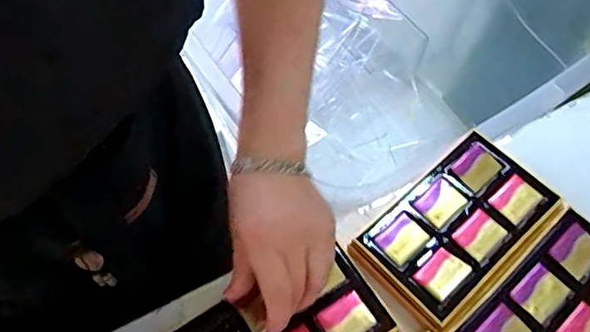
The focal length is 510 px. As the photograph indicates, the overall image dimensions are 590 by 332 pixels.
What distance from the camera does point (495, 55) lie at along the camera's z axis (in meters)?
0.91

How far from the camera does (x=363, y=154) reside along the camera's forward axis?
3.409 feet

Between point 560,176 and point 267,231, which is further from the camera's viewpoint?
point 560,176

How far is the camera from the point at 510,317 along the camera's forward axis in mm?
405

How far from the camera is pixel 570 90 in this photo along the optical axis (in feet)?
1.89

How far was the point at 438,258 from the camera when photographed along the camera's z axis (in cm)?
43.1

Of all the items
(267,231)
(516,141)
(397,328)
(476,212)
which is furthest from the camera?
(516,141)

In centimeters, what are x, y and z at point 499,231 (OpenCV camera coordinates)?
(17.6, 5.6, 44.1)

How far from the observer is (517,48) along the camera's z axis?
0.85 meters

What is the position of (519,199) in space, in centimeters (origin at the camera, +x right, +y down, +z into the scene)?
(19.9, 3.0, 45.5)

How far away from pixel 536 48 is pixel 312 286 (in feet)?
2.09

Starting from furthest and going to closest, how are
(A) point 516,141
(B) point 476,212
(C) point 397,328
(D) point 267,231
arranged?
(A) point 516,141 → (B) point 476,212 → (C) point 397,328 → (D) point 267,231

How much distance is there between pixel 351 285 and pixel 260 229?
12.2 centimetres

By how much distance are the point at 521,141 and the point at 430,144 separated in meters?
0.47

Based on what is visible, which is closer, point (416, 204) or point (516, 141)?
point (416, 204)

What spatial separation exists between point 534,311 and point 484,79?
2.084 feet

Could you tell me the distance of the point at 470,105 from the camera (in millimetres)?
1015

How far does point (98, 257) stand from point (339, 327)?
0.19m

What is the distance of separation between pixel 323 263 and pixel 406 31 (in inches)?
32.09

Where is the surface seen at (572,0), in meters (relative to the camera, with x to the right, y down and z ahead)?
(0.382, -0.228, 0.708)

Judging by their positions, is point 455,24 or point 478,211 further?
point 455,24

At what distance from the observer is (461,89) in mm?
1018

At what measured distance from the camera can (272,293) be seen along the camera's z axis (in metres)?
0.34
